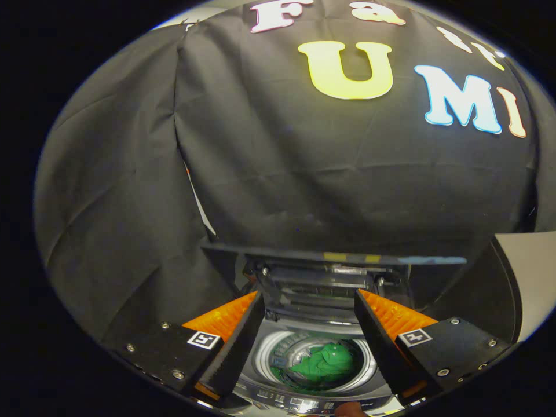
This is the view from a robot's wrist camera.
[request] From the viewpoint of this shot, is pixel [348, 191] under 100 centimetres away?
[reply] Yes
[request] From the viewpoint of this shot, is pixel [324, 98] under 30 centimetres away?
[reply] No
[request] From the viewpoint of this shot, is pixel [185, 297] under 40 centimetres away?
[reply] No
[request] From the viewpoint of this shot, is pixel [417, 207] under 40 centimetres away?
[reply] No
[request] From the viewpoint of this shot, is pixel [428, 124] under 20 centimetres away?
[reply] No
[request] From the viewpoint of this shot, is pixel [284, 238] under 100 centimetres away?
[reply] Yes
